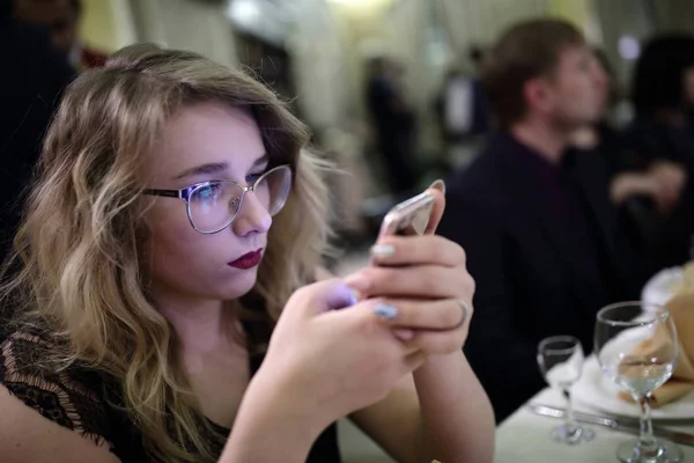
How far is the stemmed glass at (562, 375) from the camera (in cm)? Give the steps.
Endpoints: (556, 335), (576, 443)
Physical size ~ 18.1 cm
Apparent size = sqrt((576 - 556)**2 + (443 - 335)**2) = 110 px
Focal length ~ 630 px
Distance = focal length * physical size / apparent size = 630 * 18.1 / 110 = 103.7 cm
